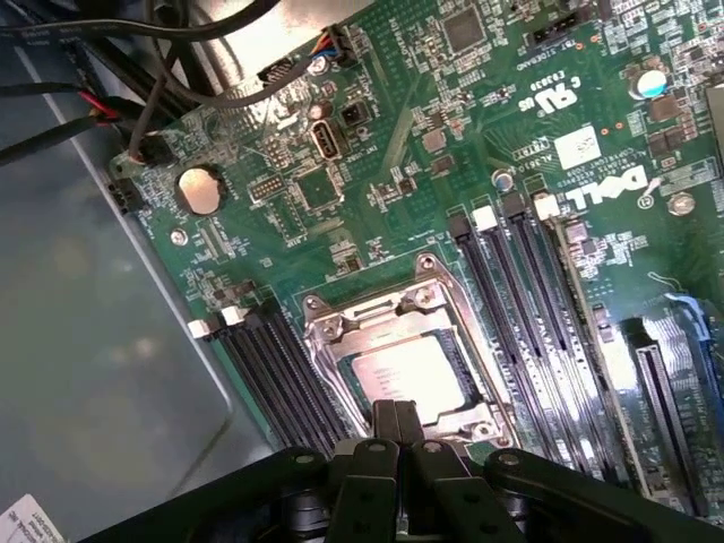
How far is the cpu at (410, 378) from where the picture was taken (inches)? roughly 7.8 in
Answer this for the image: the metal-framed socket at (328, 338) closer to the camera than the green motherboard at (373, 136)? nope
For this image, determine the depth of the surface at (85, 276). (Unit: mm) roughly 178 mm
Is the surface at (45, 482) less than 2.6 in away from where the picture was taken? nope
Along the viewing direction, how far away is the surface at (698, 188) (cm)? roughly 15.5 cm
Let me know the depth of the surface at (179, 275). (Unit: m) roughly 0.217 m
